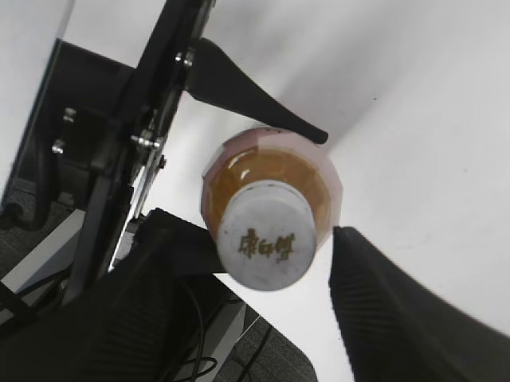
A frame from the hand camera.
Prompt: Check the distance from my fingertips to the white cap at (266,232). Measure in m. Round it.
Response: 0.02 m

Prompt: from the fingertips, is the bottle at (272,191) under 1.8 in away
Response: Yes

